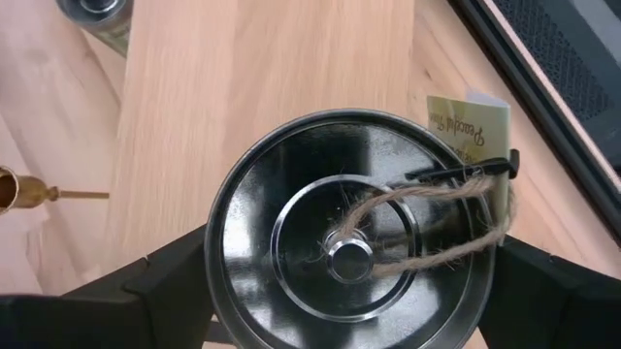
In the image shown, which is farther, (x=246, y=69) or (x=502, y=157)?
(x=246, y=69)

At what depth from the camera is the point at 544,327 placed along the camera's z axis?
0.07 meters

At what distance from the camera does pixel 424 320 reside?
86mm

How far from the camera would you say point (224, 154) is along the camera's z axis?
209mm

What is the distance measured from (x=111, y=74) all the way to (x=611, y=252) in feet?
1.93

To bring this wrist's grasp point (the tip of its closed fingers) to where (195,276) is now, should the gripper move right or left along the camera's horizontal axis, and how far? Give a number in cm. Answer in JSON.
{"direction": "left", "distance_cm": 3.9}

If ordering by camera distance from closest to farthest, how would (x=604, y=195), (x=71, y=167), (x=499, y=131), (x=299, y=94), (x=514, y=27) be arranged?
1. (x=499, y=131)
2. (x=299, y=94)
3. (x=604, y=195)
4. (x=71, y=167)
5. (x=514, y=27)

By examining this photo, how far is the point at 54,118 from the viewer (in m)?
0.38

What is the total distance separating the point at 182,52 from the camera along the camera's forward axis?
0.715 ft

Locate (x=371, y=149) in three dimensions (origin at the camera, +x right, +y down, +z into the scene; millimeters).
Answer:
(17, -7, 86)

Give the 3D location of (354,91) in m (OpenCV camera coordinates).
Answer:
(0.031, -0.056, 0.206)

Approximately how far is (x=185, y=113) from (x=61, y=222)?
0.908ft

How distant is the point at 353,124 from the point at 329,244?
3.3cm

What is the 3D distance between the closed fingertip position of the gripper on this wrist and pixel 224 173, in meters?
0.12

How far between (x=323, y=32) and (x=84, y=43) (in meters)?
0.34

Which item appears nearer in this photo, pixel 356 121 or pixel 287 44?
pixel 356 121

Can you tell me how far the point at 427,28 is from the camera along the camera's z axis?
35.5 cm

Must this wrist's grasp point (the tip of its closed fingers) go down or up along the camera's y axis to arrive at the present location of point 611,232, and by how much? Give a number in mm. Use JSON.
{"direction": "down", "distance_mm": 39}

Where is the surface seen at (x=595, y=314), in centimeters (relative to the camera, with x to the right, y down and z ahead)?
(5.2, 2.5, 5.7)

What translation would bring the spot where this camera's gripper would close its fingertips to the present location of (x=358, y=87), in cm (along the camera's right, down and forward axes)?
(2.3, -7.7, 9.7)

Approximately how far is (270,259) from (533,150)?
0.36m

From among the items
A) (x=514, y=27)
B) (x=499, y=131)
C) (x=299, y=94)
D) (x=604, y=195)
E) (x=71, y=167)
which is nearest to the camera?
(x=499, y=131)

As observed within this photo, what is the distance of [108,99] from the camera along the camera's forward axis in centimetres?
37.7

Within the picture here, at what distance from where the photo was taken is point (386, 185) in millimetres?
86

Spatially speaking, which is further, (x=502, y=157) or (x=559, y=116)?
(x=559, y=116)

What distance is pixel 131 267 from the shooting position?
0.07m

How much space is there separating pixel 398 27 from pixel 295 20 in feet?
0.23
